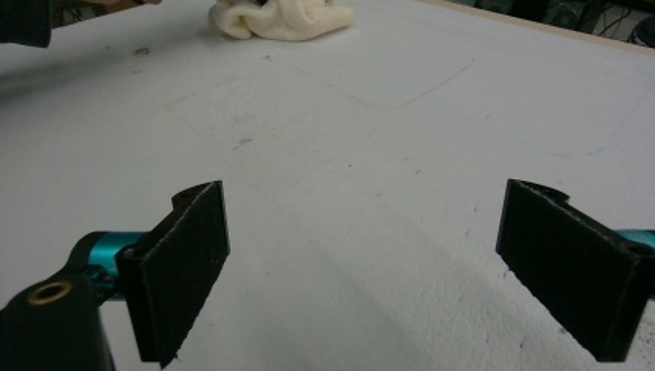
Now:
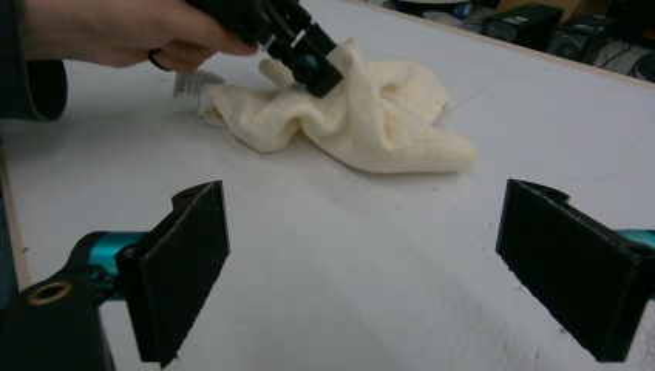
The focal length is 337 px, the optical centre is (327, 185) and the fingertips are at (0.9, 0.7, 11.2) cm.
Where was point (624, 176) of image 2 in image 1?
[618, 150]
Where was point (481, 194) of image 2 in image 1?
[465, 175]
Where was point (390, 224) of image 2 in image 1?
[369, 213]
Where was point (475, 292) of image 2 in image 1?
[456, 282]
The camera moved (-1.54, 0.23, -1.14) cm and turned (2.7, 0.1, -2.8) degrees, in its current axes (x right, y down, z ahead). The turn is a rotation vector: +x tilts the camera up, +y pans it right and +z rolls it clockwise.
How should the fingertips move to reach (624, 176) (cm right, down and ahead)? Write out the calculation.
Same point in image 1: (618, 150)
Lens distortion: small
With the camera's turn undone = (618, 150) rotated by (-2.7, -0.1, 2.8) degrees = (617, 180)
Shift in x = 617 - 624 = -7 px, too small to triangulate
Estimated depth ~ 23.4 cm
Right of the camera ~ 20.9 cm
Down from the camera ~ -0.6 cm
Offset = (right, down, depth) - fingertips = (20.9, -0.6, 23.4) - (0.9, 0.7, 11.2) = (20.0, -1.3, 12.2) cm
Would closing now pinch that exact spot? no
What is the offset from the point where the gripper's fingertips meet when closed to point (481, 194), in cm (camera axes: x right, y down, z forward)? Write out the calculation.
Same point in image 1: (465, 175)
Lens distortion: small
With the camera's turn undone = (465, 175) rotated by (-2.7, -0.1, 2.8) degrees = (464, 198)
Shift in x = 464 - 481 = -17 px
Pixels from centre = 464 - 327 = 137 px
Depth = (focal length * move right - pixels from centre * move ahead) / shift = (337 * (-1.54) - 137 * (-1.14)) / (-17) = (-518.98 - (-156.18)) / (-17) = -362.8 / (-17) = 21.3 cm
Right of the camera = (x - centre x) * depth / focal length = (481 - 327) * 21.3 / 337 = 9.7 cm
Down from the camera = (y - centre y) * depth / focal length = (194 - 185) * 21.3 / 337 = 0.6 cm
Offset = (right, down, depth) - fingertips = (9.7, 0.6, 21.3) - (0.9, 0.7, 11.2) = (8.8, -0.1, 10.1) cm
Would closing now pinch that exact spot? no
